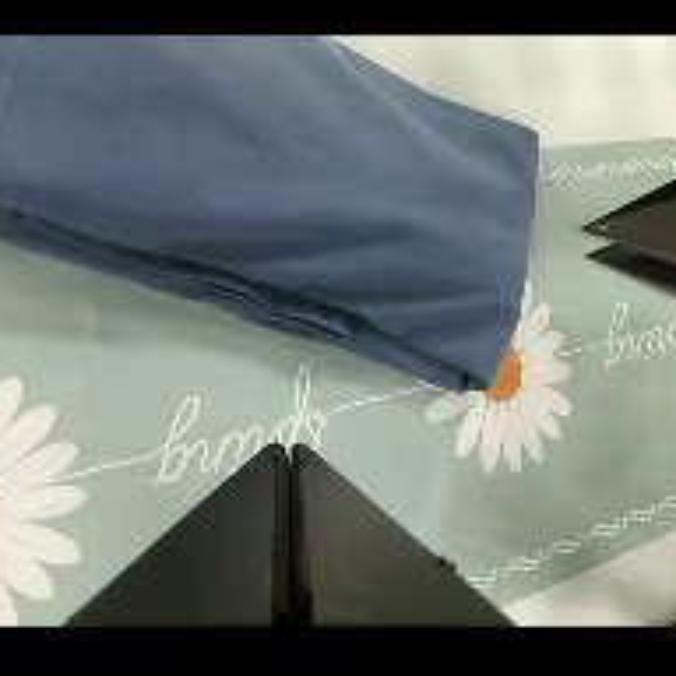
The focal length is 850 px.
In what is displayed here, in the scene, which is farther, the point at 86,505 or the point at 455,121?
the point at 455,121

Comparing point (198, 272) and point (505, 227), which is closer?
point (198, 272)

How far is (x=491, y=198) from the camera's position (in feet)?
1.750

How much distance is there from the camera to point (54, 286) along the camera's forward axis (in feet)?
1.254

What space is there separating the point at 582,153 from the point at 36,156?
366 millimetres

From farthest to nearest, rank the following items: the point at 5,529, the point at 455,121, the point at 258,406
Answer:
the point at 455,121, the point at 258,406, the point at 5,529

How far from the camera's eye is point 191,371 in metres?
0.411

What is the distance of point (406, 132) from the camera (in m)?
0.506

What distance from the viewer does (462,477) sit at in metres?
0.487

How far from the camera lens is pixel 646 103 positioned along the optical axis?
628 mm

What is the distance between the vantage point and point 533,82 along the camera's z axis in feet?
1.869

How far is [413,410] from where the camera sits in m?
0.476

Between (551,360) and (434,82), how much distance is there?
187mm

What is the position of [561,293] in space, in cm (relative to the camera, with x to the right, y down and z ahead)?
(14.4, -2.8, 55.2)

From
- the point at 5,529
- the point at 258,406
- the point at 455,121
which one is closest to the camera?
the point at 5,529

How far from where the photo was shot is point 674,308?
0.608m

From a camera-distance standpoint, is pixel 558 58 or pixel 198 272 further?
pixel 558 58

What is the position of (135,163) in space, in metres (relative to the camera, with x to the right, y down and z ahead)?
(-0.099, -0.086, 0.412)

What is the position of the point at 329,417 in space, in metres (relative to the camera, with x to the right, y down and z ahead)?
(-0.005, 0.042, 0.446)

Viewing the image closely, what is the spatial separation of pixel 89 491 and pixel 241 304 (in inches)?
4.70

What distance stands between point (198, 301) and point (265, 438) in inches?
3.02

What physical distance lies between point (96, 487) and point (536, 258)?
313 mm

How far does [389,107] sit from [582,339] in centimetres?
19.6
